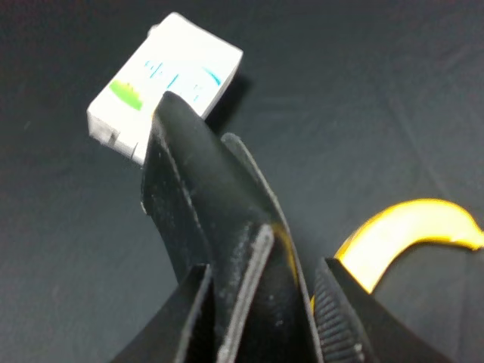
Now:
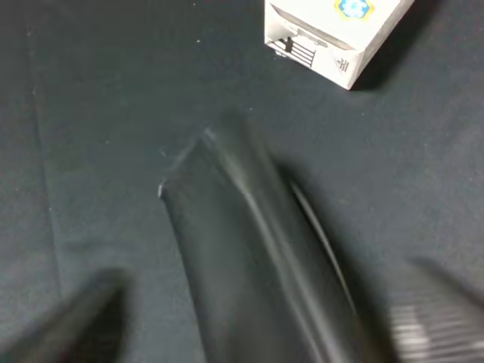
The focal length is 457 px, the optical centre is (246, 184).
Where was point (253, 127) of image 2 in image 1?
[80, 210]
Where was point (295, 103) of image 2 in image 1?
[119, 187]
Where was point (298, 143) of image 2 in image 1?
[121, 224]
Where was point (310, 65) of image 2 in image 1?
[132, 154]
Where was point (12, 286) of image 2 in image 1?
out of view
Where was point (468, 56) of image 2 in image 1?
[257, 149]
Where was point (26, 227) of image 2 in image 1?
out of view
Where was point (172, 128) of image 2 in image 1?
out of view
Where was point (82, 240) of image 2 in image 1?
out of view
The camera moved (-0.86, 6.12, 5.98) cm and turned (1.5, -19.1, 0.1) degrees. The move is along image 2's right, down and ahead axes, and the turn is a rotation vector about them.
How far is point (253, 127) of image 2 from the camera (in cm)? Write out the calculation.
Match in image 1: (80, 210)
Lens distortion: small
Without the rotation = (80, 210) rotated by (-1.5, 19.1, -0.1) degrees = (239, 220)
Parallax in y = 220 - 127 = 93 px
Pixels from centre = 220 - 184 = 36 px
Depth = (focal length · move down - pixels from centre · move ahead) / parallax = (457 · 6.12 - 36 · 5.98) / 93 = (2796.84 - 215.28) / 93 = 2581.56 / 93 = 27.8 cm
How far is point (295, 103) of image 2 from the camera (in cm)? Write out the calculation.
Match in image 1: (119, 187)
Lens distortion: small
Without the rotation = (119, 187) rotated by (-1.5, 19.1, -0.1) degrees = (275, 199)
Parallax in y = 199 - 103 = 96 px
Pixels from centre = 199 - 184 = 15 px
Depth = (focal length · move down - pixels from centre · move ahead) / parallax = (457 · 6.12 - 15 · 5.98) / 96 = (2796.84 - 89.7) / 96 = 2707.14 / 96 = 28.2 cm
